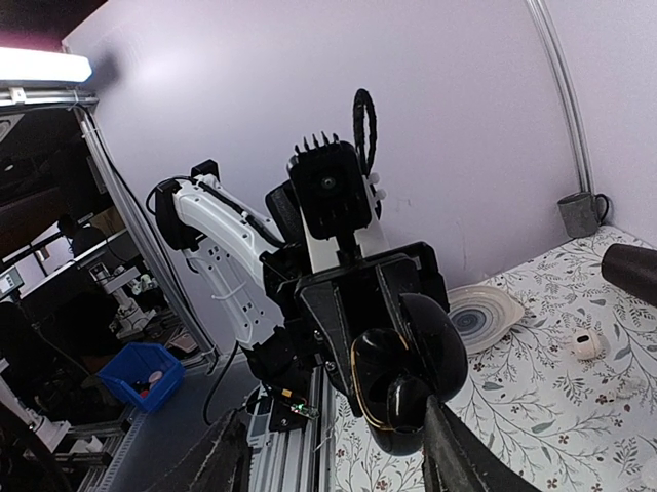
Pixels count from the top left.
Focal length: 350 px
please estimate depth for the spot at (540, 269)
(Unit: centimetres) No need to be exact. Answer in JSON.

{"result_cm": 64}

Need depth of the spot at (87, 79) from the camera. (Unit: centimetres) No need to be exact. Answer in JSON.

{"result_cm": 56}

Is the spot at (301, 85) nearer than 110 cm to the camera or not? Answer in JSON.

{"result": true}

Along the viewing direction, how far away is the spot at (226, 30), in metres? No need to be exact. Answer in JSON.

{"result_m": 0.60}

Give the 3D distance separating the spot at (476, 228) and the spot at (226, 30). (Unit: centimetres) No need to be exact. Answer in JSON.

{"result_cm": 69}

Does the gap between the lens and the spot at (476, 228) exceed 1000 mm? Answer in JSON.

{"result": false}

